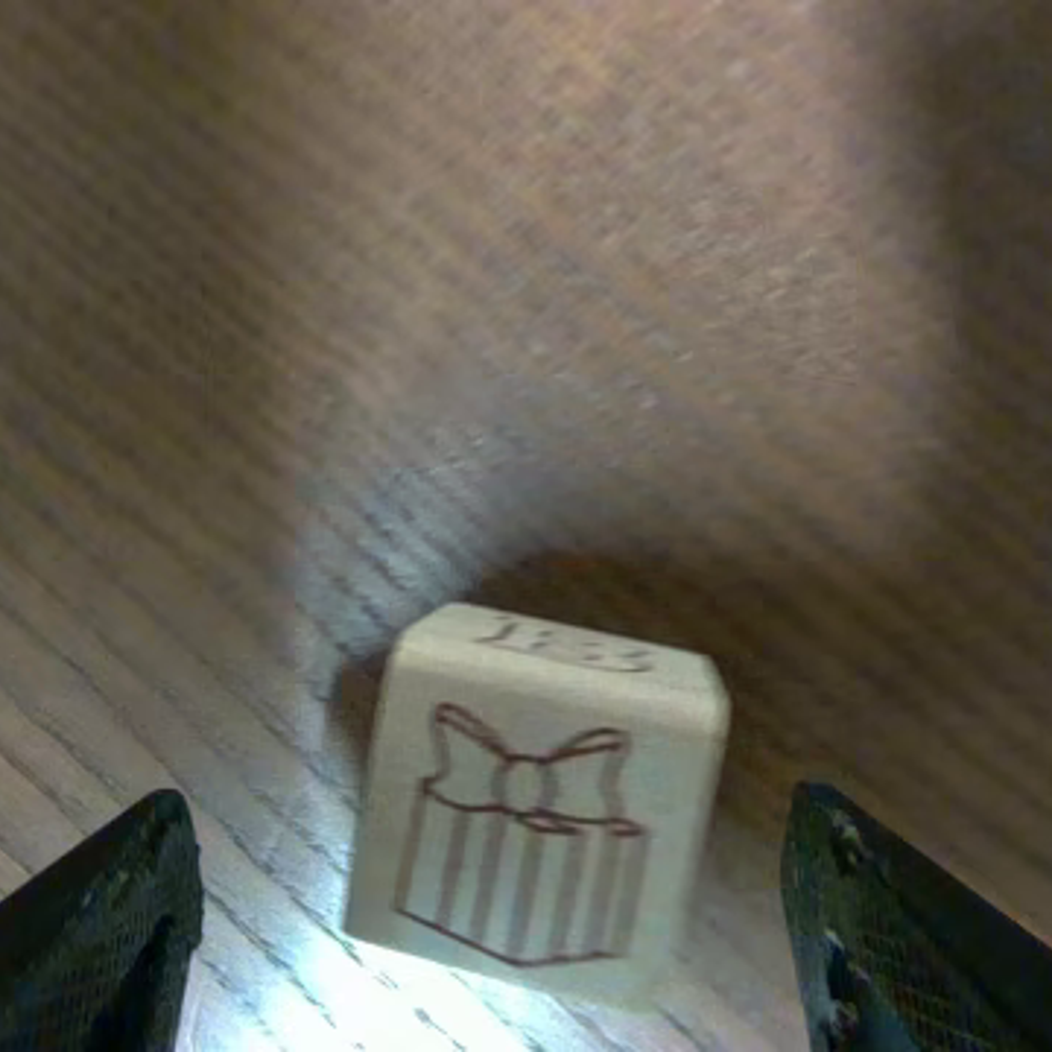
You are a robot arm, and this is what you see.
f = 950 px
Would you mind estimating how wide the cream block is?
a. 3.2 cm
b. 5.1 cm
a
